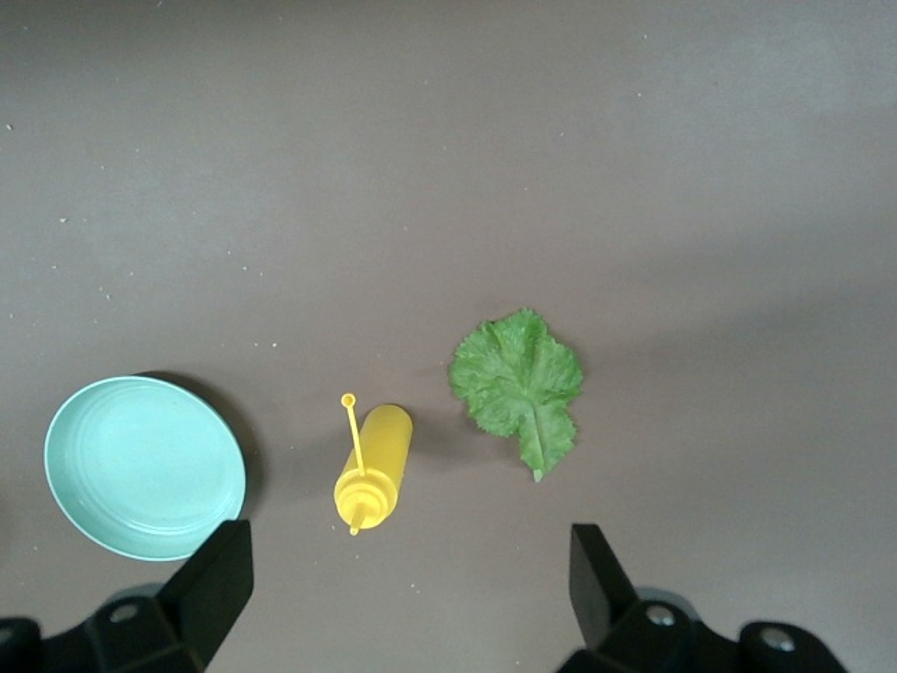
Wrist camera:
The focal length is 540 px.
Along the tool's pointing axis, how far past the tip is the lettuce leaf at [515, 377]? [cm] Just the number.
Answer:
34.9
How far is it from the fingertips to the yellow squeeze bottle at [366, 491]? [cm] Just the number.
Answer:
23.8
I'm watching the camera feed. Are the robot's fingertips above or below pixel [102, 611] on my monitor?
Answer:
above
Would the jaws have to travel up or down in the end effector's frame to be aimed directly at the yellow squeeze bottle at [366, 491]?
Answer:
down
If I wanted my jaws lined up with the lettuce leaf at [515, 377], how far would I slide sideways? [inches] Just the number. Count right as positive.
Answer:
2.9
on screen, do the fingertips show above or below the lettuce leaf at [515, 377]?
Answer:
below
